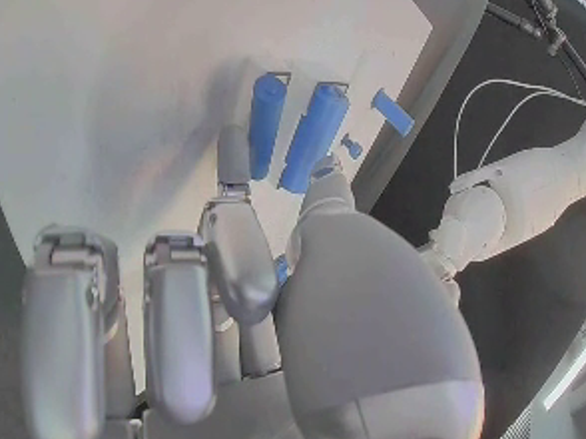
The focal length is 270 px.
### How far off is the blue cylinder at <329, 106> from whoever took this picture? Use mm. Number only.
148

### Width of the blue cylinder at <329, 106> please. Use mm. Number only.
23

